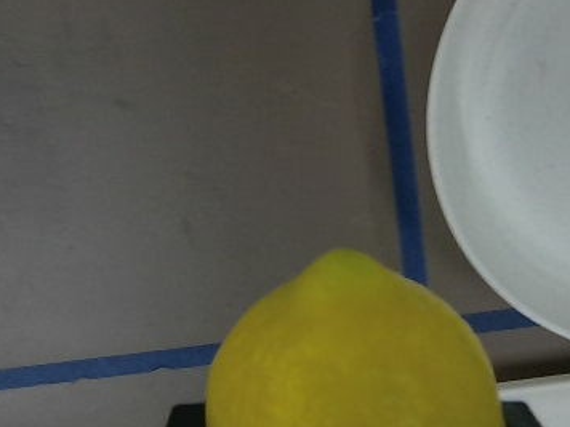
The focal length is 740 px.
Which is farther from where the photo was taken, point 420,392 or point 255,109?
point 255,109

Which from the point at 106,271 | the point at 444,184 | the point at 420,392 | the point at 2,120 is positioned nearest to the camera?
the point at 420,392

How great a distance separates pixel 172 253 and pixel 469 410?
0.204 metres

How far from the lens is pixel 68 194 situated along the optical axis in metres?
0.310

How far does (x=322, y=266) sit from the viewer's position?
0.489ft

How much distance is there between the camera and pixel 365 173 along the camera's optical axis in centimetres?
30.7

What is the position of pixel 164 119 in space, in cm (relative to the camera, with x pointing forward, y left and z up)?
(30.0, 4.9, 3.8)

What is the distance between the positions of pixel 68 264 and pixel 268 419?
21.0 cm

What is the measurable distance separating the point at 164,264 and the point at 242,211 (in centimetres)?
4.1

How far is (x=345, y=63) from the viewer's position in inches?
11.52

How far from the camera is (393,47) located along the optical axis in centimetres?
29.0

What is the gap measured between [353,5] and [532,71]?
75mm

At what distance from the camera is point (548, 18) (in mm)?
283

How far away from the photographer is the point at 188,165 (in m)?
0.306

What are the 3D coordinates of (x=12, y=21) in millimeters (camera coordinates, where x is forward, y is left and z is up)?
(288, 107, 75)

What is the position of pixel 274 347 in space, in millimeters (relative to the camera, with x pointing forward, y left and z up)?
(136, 2, -24)

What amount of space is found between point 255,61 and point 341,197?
67 mm

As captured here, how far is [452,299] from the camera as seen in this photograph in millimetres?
324

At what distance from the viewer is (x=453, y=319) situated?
14.4 centimetres

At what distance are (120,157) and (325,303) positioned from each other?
0.187 meters

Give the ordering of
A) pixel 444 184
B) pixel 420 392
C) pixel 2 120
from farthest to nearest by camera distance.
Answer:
pixel 2 120 > pixel 444 184 > pixel 420 392

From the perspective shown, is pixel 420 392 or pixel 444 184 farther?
pixel 444 184

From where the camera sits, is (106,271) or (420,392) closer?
(420,392)
